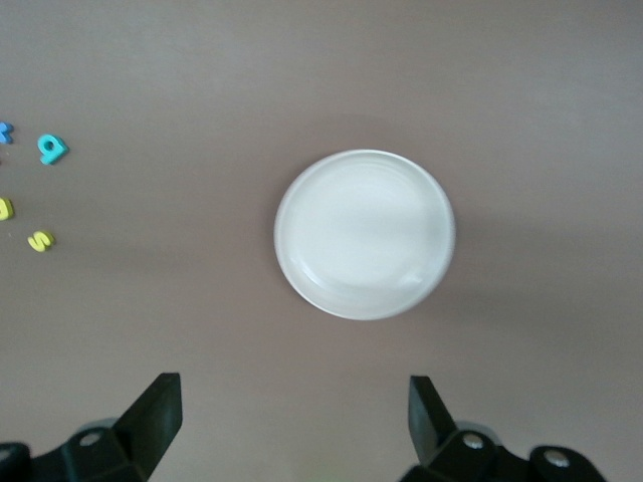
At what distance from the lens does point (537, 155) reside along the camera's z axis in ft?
1.407

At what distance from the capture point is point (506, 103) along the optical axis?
1.359 feet

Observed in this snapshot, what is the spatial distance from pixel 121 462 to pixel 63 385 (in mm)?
551

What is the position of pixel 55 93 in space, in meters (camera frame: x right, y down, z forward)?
(-0.294, -0.163, 0.422)

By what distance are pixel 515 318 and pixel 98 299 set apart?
53.0 cm

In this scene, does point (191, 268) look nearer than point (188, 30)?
No

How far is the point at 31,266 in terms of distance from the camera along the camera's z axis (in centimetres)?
48.1

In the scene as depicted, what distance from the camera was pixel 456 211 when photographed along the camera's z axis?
1.473ft

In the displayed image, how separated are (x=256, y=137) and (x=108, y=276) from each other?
25.8 cm

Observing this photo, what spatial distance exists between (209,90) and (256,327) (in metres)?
0.288

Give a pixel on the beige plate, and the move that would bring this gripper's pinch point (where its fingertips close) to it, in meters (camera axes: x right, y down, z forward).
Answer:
(366, 234), offset (0.060, -0.069, 0.292)

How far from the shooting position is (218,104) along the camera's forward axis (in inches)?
16.58

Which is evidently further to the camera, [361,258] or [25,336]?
[25,336]

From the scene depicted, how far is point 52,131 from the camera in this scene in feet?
1.422

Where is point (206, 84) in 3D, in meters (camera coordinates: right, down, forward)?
(-0.126, -0.170, 0.415)

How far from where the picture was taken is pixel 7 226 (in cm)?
46.7

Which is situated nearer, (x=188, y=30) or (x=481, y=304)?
(x=188, y=30)

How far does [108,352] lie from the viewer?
1.693 feet
